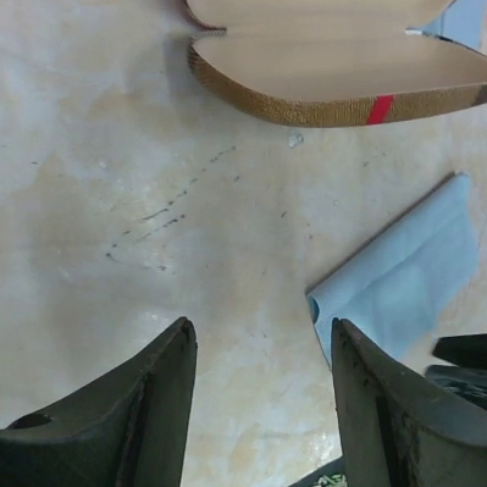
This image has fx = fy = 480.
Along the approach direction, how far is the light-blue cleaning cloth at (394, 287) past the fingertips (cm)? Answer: 8.1 cm.
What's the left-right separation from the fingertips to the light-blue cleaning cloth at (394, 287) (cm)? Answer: Right: 7.2 cm.
